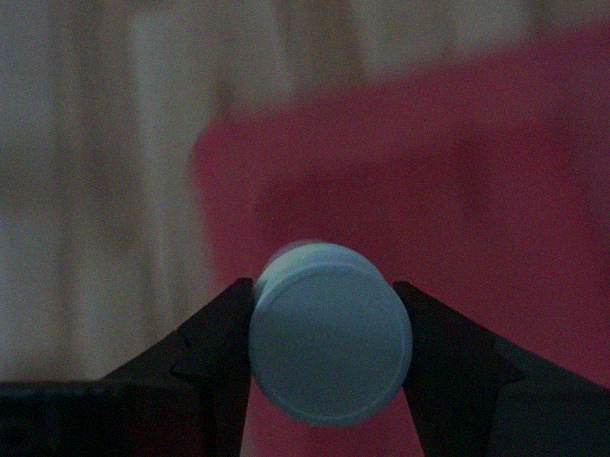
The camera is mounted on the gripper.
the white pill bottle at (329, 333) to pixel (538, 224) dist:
0.164 metres
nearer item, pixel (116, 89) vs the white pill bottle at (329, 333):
the white pill bottle at (329, 333)
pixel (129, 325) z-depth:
0.210 metres
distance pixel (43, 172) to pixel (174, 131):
0.079 metres
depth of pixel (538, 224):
0.204 metres
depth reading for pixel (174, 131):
0.226 metres
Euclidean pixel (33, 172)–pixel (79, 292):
0.076 metres
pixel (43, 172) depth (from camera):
0.228 metres
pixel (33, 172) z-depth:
0.228 metres
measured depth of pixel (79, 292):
0.215 metres
